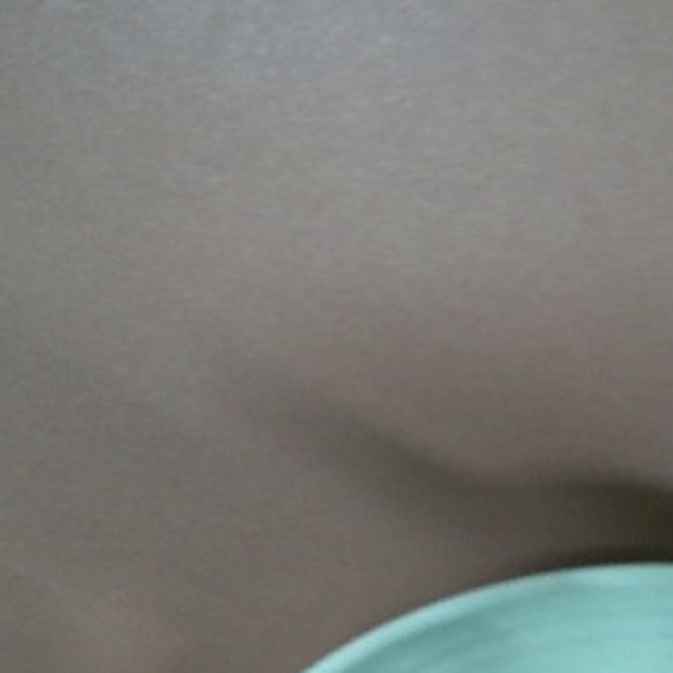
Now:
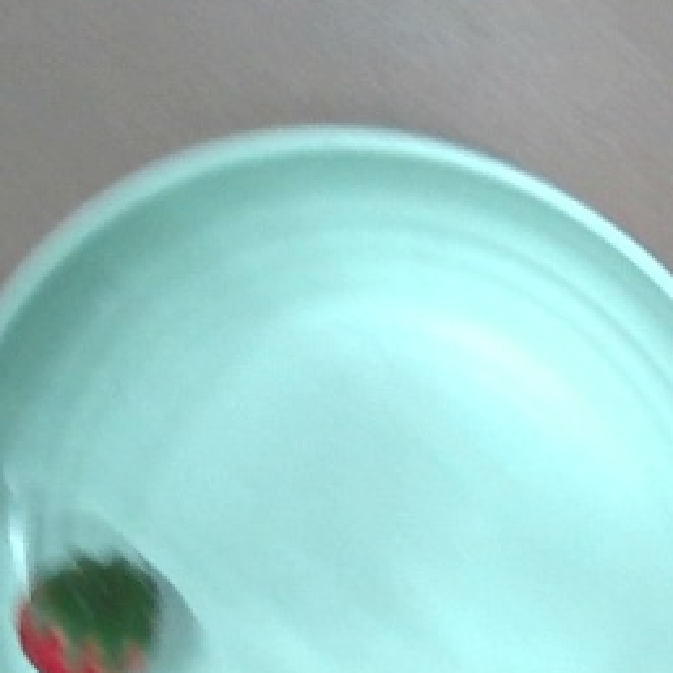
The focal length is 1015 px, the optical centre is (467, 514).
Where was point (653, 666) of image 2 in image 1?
out of view
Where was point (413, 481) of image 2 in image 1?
out of view
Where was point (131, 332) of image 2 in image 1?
out of view
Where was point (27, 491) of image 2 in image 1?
out of view
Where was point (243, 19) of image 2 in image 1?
[397, 387]
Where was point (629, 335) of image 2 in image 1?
out of view
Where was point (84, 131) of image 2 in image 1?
[205, 535]
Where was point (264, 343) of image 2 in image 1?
out of view
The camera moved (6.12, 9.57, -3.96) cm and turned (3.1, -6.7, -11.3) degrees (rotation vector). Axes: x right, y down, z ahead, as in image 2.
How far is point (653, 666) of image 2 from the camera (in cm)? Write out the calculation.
In image 1: out of view, so can't triangulate
Estimated depth ≈ 21.8 cm
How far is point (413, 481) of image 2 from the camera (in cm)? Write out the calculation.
In image 1: out of view, so can't triangulate
Estimated depth ≈ 22.6 cm
